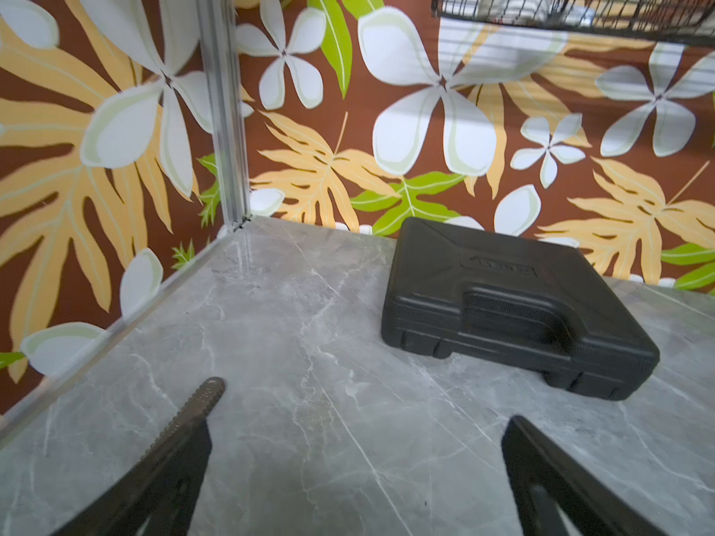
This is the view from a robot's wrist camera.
Operator: lateral offset of the black case at 508,306 from the gripper fingers?
Robot: 150mm right
Operator: Tell me the sideways offset of the raised label at 502,268 relative to the end effector.
Robot: 159mm right
Operator: how far do I still have to push forward to be even with the black case at 508,306
Robot: approx. 183mm
